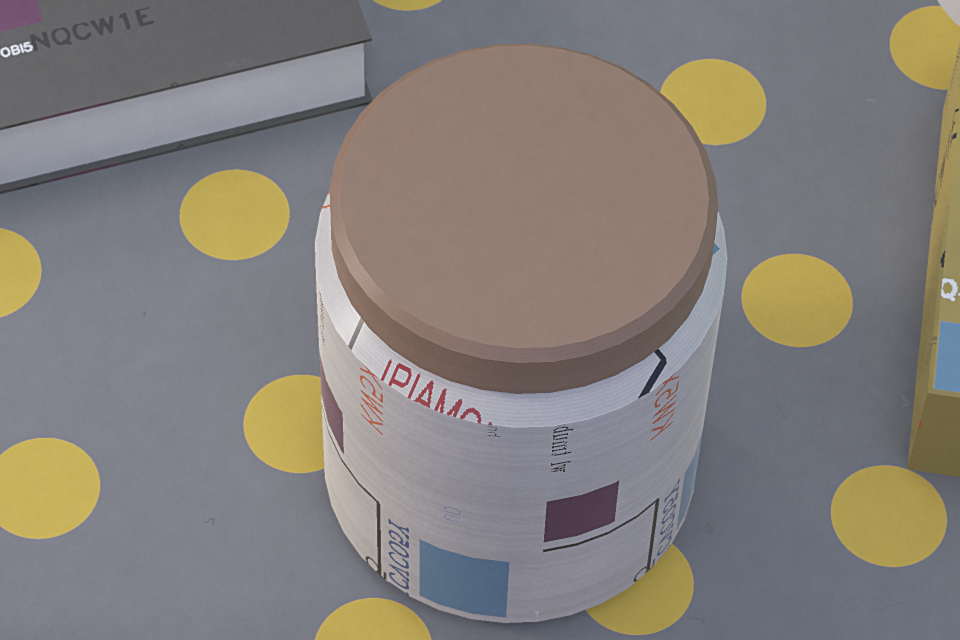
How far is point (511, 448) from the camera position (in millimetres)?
604

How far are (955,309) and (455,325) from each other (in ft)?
0.460

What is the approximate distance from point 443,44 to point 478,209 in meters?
0.162

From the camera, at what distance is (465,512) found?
62.8 cm

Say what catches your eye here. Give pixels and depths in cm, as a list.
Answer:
- jar (517, 329): 58.6 cm

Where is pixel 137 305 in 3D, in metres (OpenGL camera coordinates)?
(-0.078, 0.003, -0.714)

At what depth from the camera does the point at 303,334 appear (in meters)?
0.710

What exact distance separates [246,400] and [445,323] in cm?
12.4

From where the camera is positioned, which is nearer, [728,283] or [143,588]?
[143,588]

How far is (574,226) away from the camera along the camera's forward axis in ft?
1.964

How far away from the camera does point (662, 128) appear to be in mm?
611

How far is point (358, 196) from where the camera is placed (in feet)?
1.973

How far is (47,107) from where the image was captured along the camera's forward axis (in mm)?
712

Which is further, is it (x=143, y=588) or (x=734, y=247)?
(x=734, y=247)

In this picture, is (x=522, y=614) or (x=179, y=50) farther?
(x=179, y=50)

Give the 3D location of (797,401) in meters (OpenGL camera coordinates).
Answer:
(0.071, -0.018, -0.703)

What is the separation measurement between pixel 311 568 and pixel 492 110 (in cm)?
12.1

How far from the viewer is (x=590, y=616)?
0.673 metres
